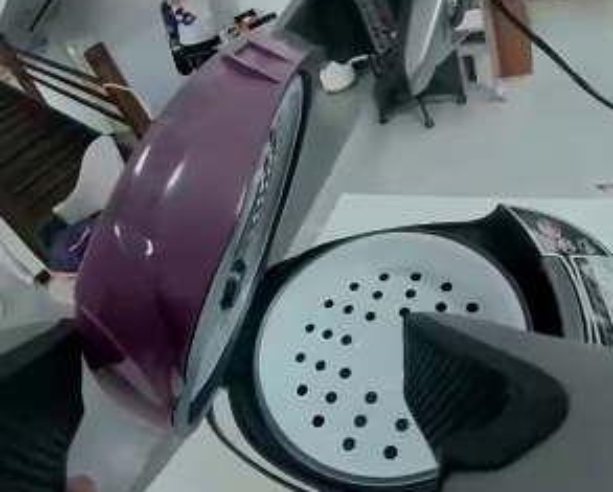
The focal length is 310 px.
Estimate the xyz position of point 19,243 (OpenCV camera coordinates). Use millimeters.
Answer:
(-2006, 102, 1708)

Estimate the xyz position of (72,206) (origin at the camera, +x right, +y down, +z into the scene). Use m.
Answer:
(-0.932, -0.119, 1.043)

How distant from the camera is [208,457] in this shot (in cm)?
42.7

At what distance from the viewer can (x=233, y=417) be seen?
0.904ft

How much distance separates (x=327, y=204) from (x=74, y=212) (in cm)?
121.0

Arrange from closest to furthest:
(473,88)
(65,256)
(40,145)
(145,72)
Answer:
(65,256) < (473,88) < (40,145) < (145,72)

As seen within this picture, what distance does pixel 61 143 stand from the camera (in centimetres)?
261.1

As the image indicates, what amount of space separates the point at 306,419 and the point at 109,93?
2901 millimetres

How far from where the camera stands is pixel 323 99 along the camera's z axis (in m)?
2.499

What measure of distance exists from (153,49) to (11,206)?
2.679 meters

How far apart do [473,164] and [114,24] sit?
4.330m

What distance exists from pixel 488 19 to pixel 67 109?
4452mm

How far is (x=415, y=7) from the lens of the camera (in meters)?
0.161

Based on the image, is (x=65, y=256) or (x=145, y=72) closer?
(x=65, y=256)

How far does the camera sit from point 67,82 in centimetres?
237.1

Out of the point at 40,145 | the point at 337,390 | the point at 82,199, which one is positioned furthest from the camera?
the point at 40,145

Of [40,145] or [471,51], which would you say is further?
[40,145]

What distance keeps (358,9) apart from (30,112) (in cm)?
436.9

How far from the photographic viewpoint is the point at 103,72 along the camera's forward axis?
2.002 meters

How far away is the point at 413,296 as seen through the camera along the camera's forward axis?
0.344 m

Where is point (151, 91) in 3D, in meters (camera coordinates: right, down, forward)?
(-2.164, -2.148, 3.703)

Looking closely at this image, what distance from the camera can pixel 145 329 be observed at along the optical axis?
0.085 metres

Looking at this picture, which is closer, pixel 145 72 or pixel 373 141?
pixel 373 141
